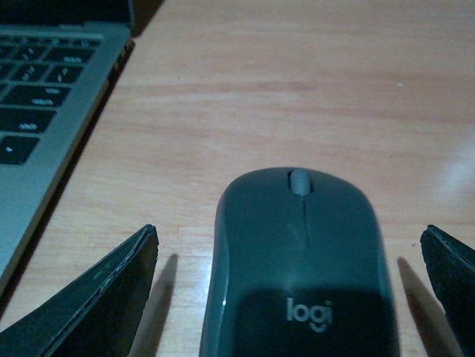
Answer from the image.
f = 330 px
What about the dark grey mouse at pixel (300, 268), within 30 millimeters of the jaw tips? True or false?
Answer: True
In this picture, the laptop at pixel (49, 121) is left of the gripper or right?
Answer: Left
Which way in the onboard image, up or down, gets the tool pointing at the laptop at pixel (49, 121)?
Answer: Up
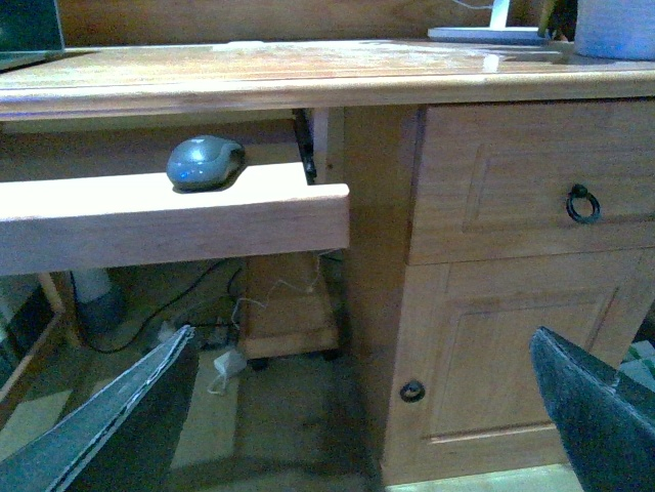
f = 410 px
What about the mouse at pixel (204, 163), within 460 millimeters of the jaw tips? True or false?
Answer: True
